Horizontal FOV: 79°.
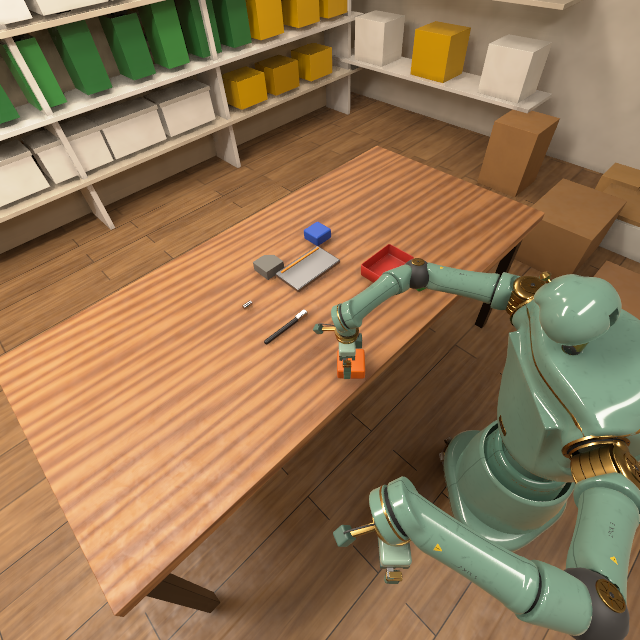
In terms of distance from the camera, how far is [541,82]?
3.353 meters

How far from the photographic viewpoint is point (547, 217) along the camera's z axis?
2.467 meters

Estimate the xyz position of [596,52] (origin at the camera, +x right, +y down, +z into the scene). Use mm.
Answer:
(2115, -2046, 2986)

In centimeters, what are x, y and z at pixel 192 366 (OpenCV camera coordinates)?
(-43.4, 15.8, 132.9)

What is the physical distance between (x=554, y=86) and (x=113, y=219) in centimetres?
390.0

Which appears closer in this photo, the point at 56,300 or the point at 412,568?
the point at 412,568

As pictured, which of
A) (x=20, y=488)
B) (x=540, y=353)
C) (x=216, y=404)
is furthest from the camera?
(x=20, y=488)

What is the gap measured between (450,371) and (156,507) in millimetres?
1655

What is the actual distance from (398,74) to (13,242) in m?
3.626

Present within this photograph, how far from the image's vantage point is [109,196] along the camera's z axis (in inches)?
133.78

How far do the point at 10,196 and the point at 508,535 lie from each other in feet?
11.305

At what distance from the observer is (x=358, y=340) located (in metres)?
1.129

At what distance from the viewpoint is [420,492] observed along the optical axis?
70.39 inches

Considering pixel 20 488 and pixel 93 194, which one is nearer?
pixel 20 488

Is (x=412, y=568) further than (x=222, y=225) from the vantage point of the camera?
No

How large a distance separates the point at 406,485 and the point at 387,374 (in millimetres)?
1652

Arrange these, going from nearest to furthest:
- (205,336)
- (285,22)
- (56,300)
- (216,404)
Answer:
(216,404) < (205,336) < (56,300) < (285,22)

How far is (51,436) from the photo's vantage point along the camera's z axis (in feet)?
3.898

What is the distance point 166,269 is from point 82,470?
33.16 inches

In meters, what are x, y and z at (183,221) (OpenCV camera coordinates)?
(-1.135, -0.819, 3.245)

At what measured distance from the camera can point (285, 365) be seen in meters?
1.314

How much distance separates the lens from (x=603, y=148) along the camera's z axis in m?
3.298

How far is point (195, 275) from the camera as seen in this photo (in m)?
1.624
